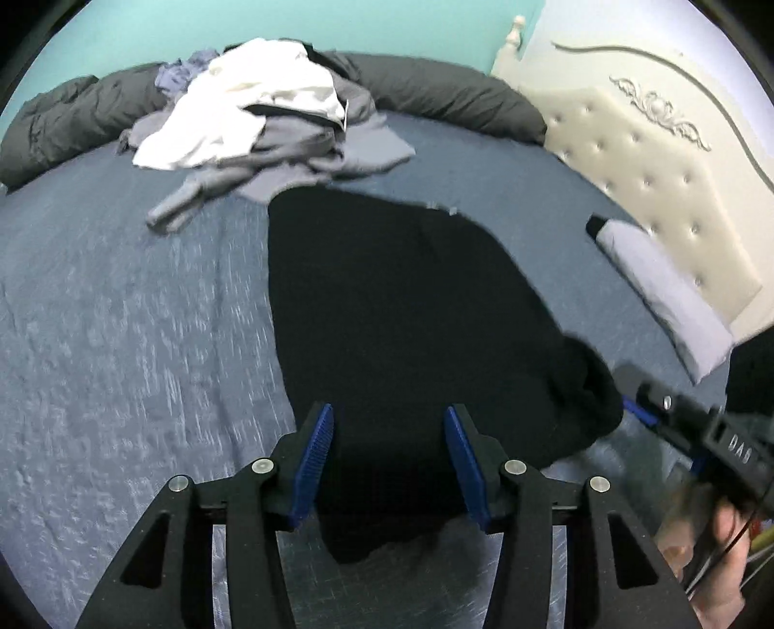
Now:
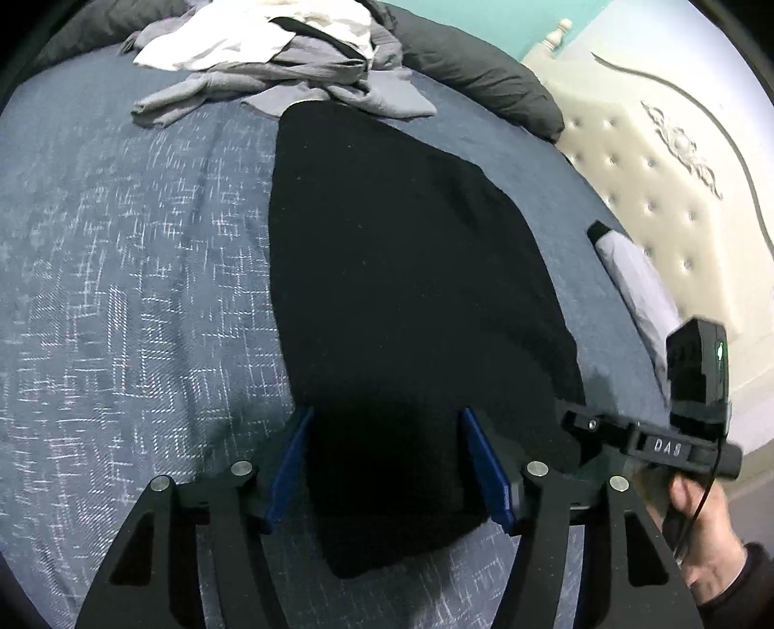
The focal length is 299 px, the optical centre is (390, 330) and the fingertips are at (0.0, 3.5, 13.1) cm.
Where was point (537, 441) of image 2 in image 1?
[527, 443]
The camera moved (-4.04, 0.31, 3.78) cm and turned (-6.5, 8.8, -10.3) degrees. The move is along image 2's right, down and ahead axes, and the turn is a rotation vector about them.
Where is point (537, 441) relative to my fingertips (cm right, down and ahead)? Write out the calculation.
In image 1: (527, 443)
Lens distortion: too large to triangulate
Estimated depth ≈ 14.5 cm
Right of the camera ≈ 8.3 cm
Down from the camera ≈ 6.2 cm
From the fingertips = (right, down, depth) - fingertips = (8.3, 6.2, 14.5) - (0.0, 3.5, 13.1) = (8.3, 2.7, 1.4) cm
Between the fingers? no
